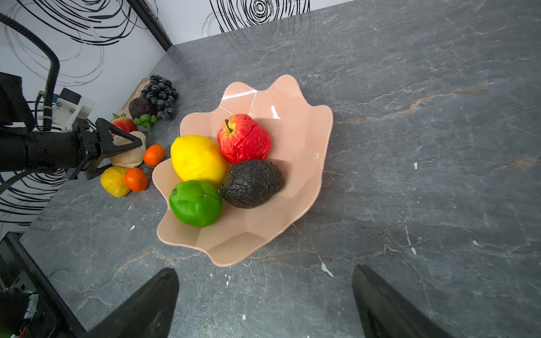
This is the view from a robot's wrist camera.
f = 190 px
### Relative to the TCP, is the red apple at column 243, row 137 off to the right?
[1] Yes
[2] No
[2] No

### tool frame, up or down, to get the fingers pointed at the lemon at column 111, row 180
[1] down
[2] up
[1] down

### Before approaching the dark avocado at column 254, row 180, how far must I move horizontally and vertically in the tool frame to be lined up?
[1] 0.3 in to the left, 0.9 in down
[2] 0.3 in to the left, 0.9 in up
[1] 0.3 in to the left, 0.9 in down

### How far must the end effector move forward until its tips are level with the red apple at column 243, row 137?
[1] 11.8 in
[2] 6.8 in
[2] 6.8 in

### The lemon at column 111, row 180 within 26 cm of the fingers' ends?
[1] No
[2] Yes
[1] No

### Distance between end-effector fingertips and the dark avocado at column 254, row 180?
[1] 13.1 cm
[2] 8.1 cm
[1] 13.1 cm

